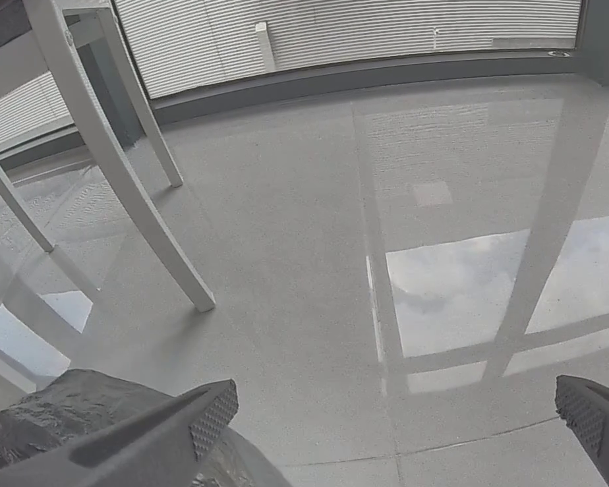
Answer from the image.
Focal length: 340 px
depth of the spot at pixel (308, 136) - 78 centimetres
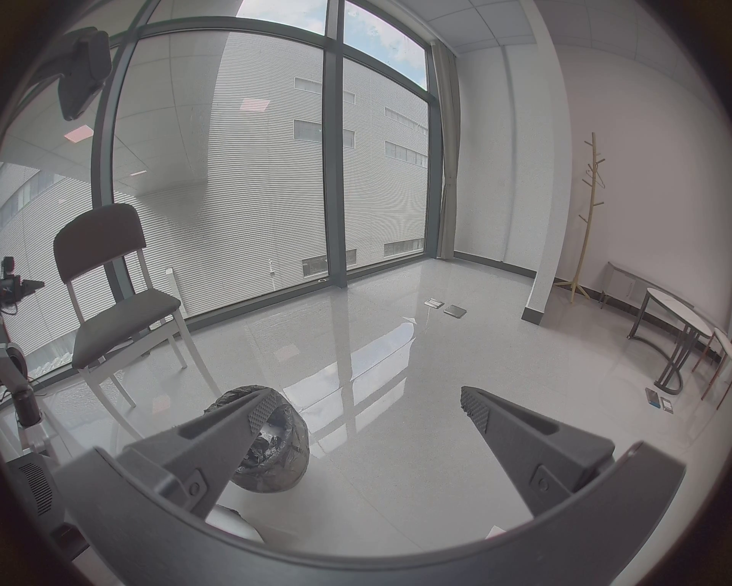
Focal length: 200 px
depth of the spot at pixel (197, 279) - 101 centimetres
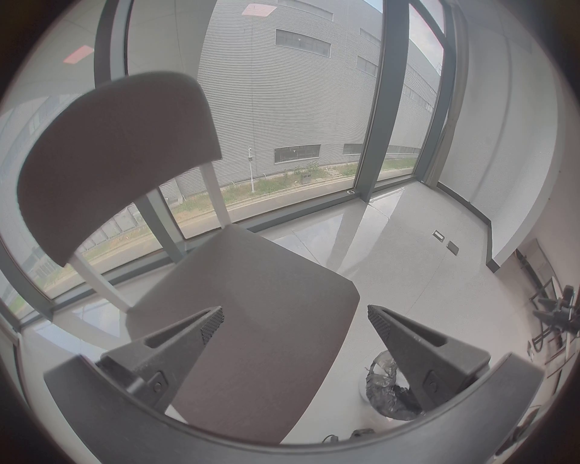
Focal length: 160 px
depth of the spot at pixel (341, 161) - 110 centimetres
